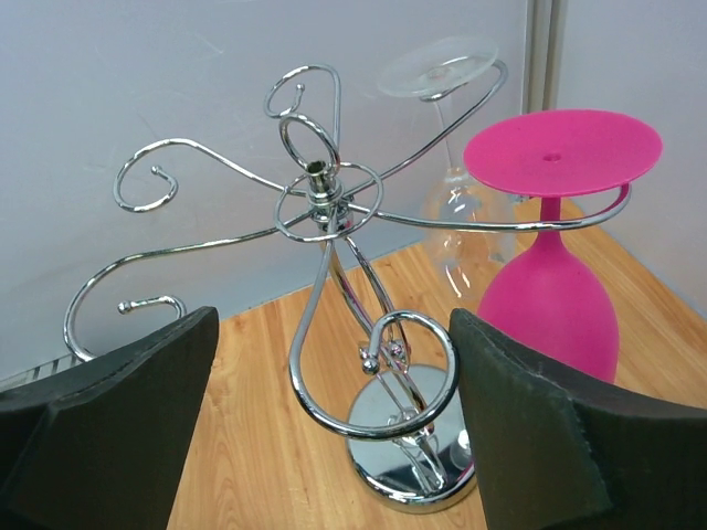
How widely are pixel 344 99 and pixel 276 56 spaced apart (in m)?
0.091

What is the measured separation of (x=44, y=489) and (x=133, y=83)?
45.2 cm

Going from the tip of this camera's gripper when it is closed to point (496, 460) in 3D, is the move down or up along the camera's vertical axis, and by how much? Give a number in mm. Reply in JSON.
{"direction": "down", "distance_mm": 27}

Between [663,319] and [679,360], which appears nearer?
[679,360]

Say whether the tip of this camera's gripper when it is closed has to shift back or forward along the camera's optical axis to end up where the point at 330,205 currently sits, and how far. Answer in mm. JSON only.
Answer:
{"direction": "forward", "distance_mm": 63}

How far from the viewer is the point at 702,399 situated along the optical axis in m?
0.402

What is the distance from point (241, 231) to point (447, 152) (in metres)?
0.302

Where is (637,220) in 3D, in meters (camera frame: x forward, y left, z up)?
(0.497, -0.336, 0.049)

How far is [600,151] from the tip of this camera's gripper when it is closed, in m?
0.125

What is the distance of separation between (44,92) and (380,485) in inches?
19.47

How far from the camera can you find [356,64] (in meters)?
0.476

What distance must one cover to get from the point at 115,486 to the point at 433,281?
514 mm

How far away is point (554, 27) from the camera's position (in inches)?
19.31

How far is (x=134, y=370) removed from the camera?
0.296 ft

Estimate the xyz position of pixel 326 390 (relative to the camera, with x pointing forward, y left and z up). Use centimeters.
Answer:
(50.5, 2.8, -15.1)

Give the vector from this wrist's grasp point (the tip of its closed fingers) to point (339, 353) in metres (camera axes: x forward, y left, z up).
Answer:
(0.384, 0.007, -0.094)

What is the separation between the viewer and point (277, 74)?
1.506 ft

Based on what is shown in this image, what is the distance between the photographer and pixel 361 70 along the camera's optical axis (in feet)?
1.581

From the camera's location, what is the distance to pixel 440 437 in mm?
418

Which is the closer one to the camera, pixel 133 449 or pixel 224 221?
pixel 133 449

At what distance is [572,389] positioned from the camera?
0.078m

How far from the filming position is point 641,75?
416 millimetres

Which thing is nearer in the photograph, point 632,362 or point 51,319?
point 632,362

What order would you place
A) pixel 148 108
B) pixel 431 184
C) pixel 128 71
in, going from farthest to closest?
pixel 431 184 → pixel 148 108 → pixel 128 71

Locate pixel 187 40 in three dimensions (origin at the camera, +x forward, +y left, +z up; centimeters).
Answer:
(41.4, 15.8, 21.6)

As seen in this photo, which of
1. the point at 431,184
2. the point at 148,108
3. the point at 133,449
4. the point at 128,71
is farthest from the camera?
the point at 431,184

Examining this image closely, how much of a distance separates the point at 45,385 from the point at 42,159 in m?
0.475
